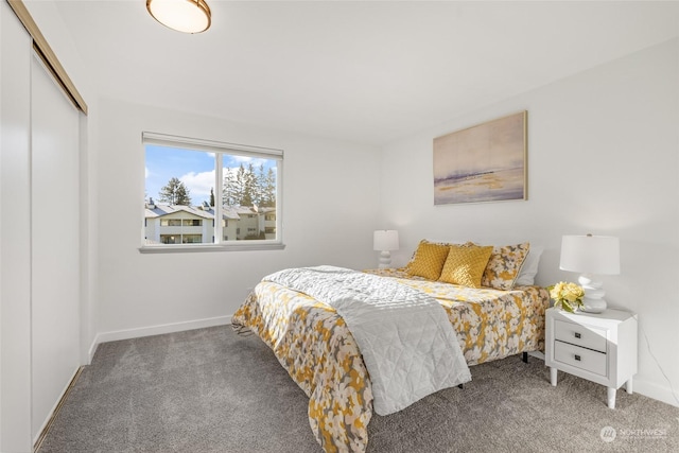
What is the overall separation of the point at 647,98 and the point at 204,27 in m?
3.02

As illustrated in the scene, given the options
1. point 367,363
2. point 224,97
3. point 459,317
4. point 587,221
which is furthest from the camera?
point 224,97

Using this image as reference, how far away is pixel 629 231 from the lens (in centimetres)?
231

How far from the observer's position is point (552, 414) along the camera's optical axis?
1945 mm

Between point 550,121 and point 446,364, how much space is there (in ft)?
7.63

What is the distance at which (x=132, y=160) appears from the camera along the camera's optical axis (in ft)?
10.6

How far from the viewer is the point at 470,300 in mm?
2236

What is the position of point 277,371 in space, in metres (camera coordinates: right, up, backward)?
(-0.49, -1.14, -2.48)

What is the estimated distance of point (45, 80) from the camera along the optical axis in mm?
1788

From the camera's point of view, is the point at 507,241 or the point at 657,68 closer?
the point at 657,68

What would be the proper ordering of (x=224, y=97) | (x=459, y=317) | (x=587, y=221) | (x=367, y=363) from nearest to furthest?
(x=367, y=363) → (x=459, y=317) → (x=587, y=221) → (x=224, y=97)

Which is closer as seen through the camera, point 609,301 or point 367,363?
point 367,363

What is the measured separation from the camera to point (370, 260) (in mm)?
4801

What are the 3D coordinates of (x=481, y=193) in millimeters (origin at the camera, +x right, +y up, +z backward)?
(1500, 348, -3348)

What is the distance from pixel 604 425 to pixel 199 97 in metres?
3.96

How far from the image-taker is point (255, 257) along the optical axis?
388cm

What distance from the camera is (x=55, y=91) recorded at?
1.97 m

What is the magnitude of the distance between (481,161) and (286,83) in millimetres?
2113

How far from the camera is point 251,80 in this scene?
2.71 meters

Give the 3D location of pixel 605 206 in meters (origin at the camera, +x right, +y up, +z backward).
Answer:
(2.05, 0.16, -2.44)

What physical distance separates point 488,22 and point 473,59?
0.44 metres

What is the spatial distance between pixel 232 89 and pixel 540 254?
313 cm
